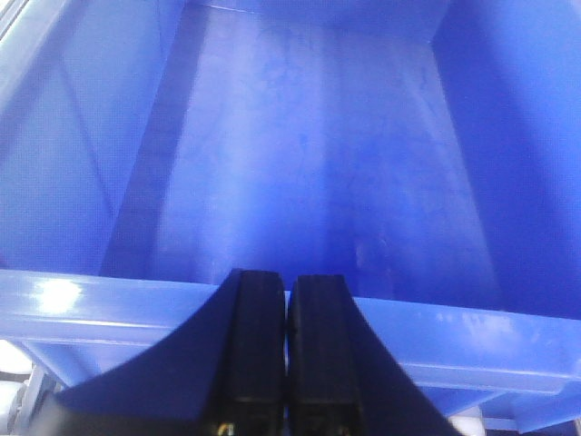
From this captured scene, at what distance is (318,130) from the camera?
17.61 inches

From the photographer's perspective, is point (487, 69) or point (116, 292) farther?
point (487, 69)

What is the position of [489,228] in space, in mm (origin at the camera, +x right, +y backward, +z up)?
(181, -388, -27)

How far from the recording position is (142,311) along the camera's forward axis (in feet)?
0.478

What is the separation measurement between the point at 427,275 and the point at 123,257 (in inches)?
9.27

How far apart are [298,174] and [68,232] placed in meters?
0.204

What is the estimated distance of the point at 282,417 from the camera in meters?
0.079

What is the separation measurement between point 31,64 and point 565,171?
332mm

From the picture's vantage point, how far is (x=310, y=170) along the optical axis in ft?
1.350

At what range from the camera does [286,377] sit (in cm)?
8.0

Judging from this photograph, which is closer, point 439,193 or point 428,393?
point 428,393

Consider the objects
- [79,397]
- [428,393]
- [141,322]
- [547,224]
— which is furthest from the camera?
[547,224]

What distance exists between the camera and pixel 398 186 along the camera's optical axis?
1.368 feet

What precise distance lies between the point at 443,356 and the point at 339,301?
0.072 m

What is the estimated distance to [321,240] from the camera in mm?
365

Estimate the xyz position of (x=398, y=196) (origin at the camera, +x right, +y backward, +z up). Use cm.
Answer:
(10.8, -40.8, 0.1)

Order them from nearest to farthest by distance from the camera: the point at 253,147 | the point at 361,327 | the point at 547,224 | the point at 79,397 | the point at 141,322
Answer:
the point at 79,397 → the point at 361,327 → the point at 141,322 → the point at 547,224 → the point at 253,147

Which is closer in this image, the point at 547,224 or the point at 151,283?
the point at 151,283

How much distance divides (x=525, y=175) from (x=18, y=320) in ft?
1.155

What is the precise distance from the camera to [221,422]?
0.234ft

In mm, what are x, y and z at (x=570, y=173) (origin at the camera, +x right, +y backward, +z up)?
(199, -309, 17)

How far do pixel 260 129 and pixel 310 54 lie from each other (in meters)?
0.144

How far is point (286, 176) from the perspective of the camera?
40.2 centimetres
